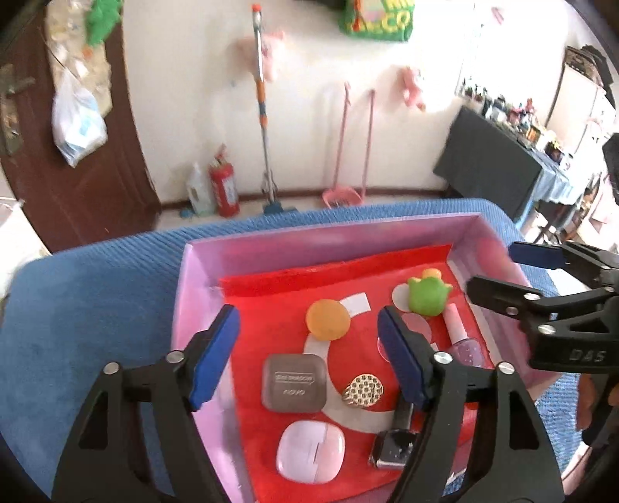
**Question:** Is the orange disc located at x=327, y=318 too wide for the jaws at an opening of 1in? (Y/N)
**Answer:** Y

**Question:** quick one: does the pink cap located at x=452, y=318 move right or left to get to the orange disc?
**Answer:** left

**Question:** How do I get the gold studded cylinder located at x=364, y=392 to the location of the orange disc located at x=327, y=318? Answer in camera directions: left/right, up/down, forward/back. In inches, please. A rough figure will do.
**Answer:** left: 1in / up: 2in / forward: 2in

